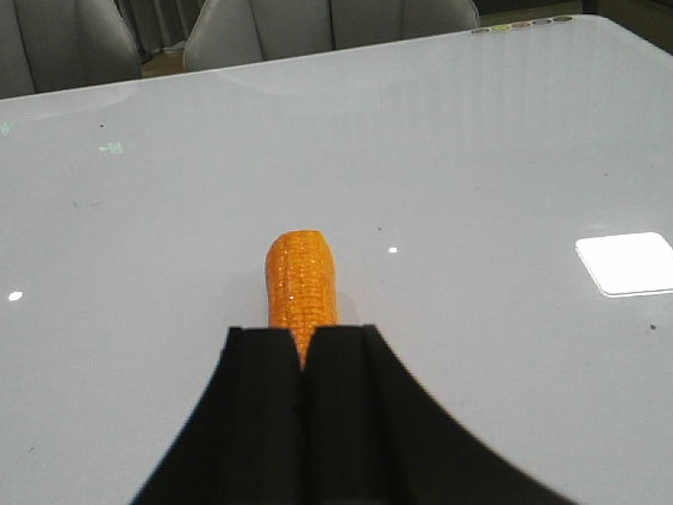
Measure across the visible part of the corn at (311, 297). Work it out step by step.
Physical size ≈ 3.9 cm
Endpoints: (268, 300), (336, 296)
Size in the image = √((336 - 268)² + (300 - 296)²) = 68 px
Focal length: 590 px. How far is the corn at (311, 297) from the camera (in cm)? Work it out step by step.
Depth = focal length · physical size / size in the image = 590 · 3.9 / 68 = 33.8 cm
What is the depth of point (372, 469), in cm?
8.2
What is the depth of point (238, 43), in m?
1.00
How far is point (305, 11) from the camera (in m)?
1.02
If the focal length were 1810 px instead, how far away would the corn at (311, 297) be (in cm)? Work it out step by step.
Depth = focal length · physical size / size in the image = 1810 · 3.9 / 68 = 103.8 cm
